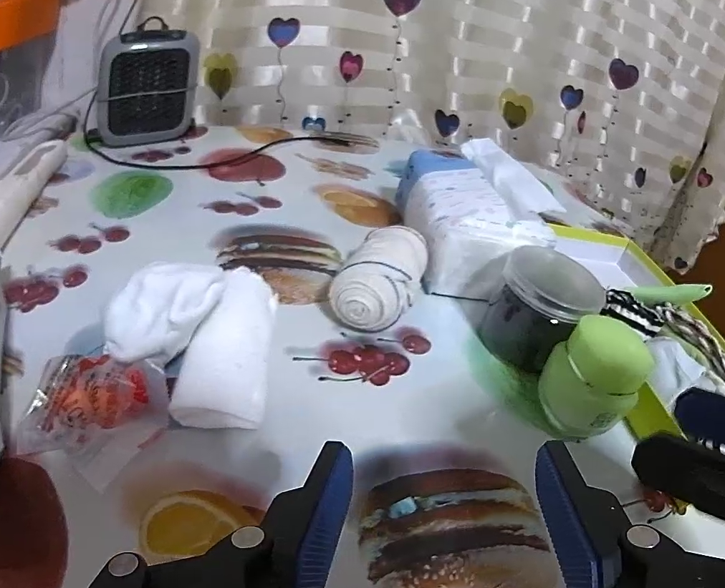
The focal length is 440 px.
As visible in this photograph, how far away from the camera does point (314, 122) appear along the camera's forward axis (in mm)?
647

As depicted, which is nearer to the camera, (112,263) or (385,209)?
(112,263)

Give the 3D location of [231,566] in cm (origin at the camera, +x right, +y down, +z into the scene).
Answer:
(-2.7, 4.9, 6.8)

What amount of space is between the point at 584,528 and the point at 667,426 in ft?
0.658

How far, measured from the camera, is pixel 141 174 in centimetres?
39.8

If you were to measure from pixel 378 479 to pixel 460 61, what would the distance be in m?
0.660

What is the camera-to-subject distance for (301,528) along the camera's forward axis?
81 mm

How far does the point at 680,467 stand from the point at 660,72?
3.006ft

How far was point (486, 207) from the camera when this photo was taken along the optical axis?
293 millimetres

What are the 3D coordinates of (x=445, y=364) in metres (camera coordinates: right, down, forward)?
(0.051, 0.043, 0.264)

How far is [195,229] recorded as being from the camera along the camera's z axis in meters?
0.331

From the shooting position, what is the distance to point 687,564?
5.1 cm

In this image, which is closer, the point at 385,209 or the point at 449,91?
the point at 385,209

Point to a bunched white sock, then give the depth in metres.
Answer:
(160,312), 0.191 metres

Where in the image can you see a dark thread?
(379, 280)

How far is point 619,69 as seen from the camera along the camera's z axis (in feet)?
2.214

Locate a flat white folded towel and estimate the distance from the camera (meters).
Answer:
(226, 348), 0.215 meters

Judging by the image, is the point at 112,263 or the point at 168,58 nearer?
the point at 112,263

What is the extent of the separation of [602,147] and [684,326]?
0.661m

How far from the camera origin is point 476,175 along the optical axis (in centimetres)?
33.7
